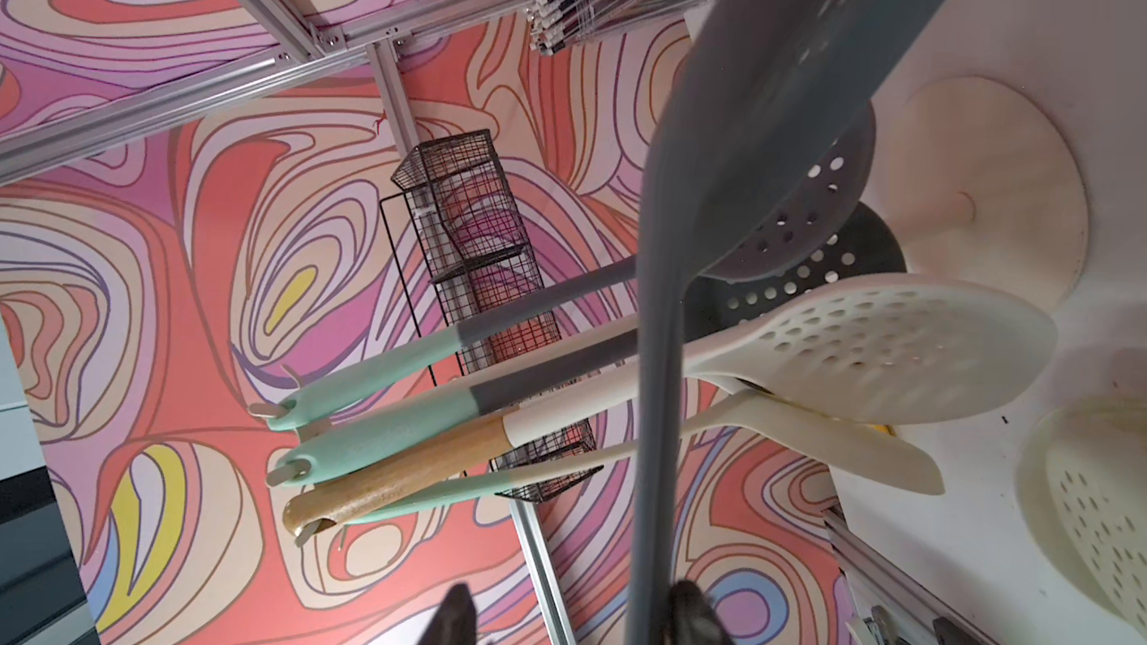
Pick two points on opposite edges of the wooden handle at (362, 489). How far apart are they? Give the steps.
Real size ~ 12.0 cm
Edges: (283, 523), (504, 431)
Apparent size = sqrt((504 - 283)**2 + (523 - 431)**2) = 239 px
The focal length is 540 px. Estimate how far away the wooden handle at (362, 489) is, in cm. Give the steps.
Depth = focal length * real size / apparent size = 540 * 12.0 / 239 = 27.1 cm
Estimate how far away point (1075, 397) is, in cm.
30.0
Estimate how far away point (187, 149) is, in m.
0.704
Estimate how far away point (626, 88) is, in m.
0.720
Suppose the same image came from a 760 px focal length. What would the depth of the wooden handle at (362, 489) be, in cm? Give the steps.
Depth = focal length * real size / apparent size = 760 * 12.0 / 239 = 38.2 cm
